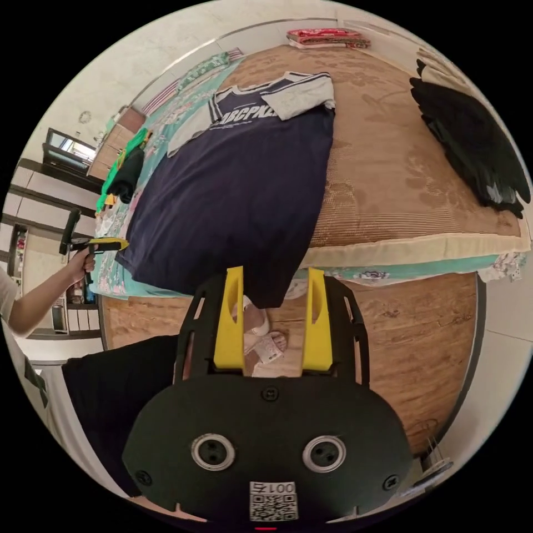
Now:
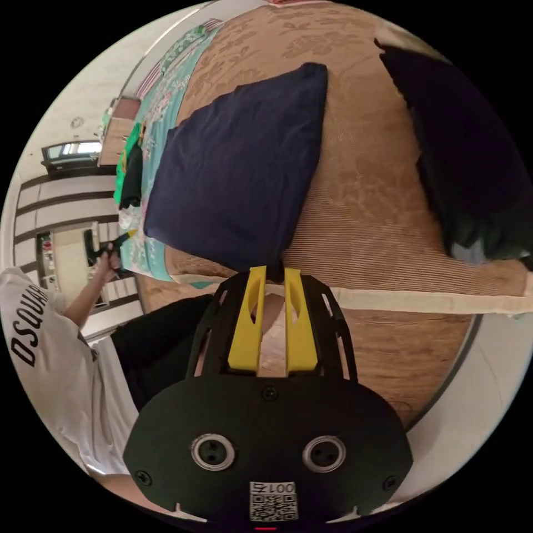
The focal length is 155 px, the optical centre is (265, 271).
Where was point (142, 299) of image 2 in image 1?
[104, 336]
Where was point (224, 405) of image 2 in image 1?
on the gripper
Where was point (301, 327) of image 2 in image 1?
moved
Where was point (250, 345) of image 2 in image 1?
moved
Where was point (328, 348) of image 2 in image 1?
on the gripper
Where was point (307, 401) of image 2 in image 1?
on the gripper
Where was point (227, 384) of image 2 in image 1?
on the gripper
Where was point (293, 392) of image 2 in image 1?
on the gripper
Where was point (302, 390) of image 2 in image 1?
on the gripper
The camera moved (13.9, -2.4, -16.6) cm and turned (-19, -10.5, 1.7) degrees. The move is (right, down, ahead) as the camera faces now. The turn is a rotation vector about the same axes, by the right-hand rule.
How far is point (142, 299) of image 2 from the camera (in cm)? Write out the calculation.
Same point in image 1: (104, 336)
Lens distortion: too large to triangulate
Depth by eye ≈ 284.3 cm
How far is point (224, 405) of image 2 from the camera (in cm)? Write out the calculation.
Same point in image 1: it moves with the camera, so can't triangulate
Depth by eye ≈ 4.0 cm
